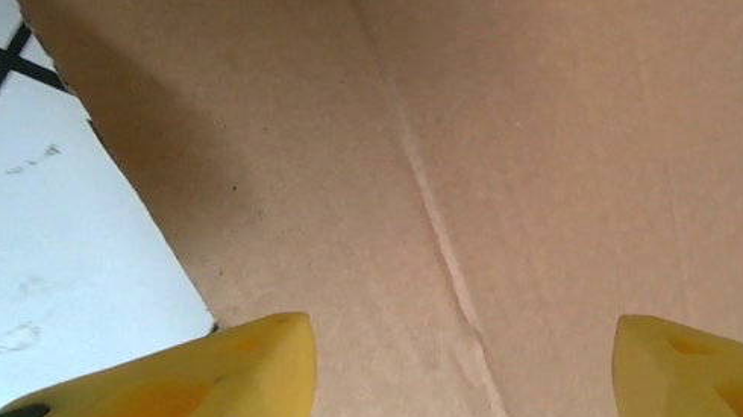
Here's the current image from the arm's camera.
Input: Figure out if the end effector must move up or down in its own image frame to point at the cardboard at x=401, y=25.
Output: up
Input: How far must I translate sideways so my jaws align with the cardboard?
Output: 0.5 inches left
